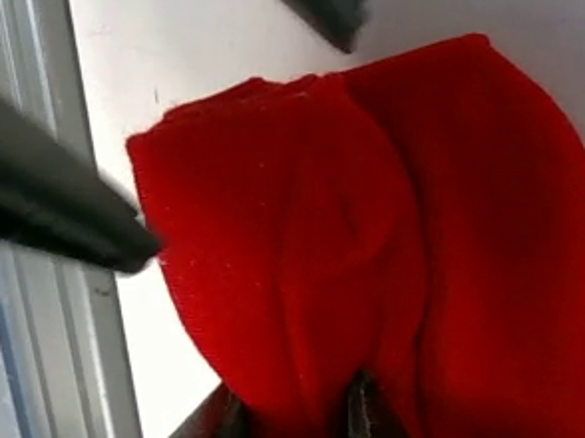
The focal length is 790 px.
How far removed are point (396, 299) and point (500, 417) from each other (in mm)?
25

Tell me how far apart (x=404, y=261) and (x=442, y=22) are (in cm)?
4.0

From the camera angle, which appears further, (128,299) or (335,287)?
(128,299)

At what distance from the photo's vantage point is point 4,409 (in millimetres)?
307

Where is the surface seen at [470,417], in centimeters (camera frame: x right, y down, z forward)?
(2.9, 3.3, 12.5)

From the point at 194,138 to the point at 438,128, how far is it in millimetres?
38

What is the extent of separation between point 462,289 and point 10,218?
2.88 inches

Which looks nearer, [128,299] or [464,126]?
[464,126]

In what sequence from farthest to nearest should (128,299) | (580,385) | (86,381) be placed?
1. (86,381)
2. (128,299)
3. (580,385)

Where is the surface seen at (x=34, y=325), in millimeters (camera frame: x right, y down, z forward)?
(-90, 37, 274)

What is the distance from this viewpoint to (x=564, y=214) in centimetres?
11.4

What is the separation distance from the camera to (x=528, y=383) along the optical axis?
119 millimetres

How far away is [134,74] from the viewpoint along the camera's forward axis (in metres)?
0.199

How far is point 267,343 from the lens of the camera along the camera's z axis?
0.124 m

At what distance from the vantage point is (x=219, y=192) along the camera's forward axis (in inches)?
4.82

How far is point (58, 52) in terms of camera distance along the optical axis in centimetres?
22.4

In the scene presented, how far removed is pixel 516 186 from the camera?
0.386 feet

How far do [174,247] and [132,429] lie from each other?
5.55 inches

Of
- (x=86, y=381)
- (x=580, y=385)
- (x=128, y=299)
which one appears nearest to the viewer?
(x=580, y=385)

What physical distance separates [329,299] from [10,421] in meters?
0.228

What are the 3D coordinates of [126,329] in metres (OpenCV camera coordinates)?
(-0.049, 0.033, 0.232)

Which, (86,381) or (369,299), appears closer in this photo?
(369,299)

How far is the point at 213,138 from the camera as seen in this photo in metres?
0.124
